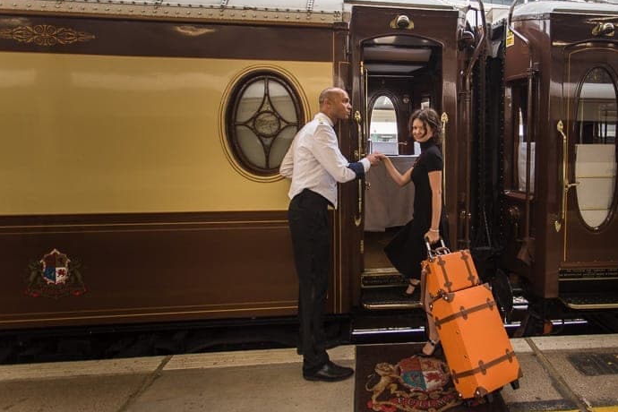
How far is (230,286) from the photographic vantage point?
3902 millimetres

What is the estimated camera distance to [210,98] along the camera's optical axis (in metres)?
3.79

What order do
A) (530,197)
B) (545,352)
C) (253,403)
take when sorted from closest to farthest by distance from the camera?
1. (253,403)
2. (545,352)
3. (530,197)

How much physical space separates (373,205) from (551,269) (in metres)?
2.08

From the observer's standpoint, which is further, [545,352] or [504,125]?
[504,125]

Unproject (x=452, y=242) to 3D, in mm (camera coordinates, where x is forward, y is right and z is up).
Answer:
(4087, 1197, -302)

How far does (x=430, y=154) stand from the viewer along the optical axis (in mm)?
3558

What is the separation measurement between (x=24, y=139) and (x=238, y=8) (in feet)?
6.05

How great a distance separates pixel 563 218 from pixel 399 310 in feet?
5.43

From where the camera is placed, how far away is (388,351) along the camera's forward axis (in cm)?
388

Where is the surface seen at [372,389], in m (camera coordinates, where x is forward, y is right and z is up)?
(3.32, 0.43, -1.23)

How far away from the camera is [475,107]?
4.80 metres

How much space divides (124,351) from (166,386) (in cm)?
94

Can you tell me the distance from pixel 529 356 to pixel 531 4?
10.3ft

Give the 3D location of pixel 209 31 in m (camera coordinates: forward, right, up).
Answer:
(3.77, -0.75, 1.31)

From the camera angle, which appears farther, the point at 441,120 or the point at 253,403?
the point at 441,120

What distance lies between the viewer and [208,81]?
3.78 meters

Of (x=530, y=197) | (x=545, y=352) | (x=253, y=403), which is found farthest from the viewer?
(x=530, y=197)

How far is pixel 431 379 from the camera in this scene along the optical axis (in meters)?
3.34

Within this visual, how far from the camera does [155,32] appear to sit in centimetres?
374

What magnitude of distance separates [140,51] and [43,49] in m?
0.67

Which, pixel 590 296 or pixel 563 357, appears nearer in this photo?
pixel 563 357

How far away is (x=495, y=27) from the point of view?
16.0ft
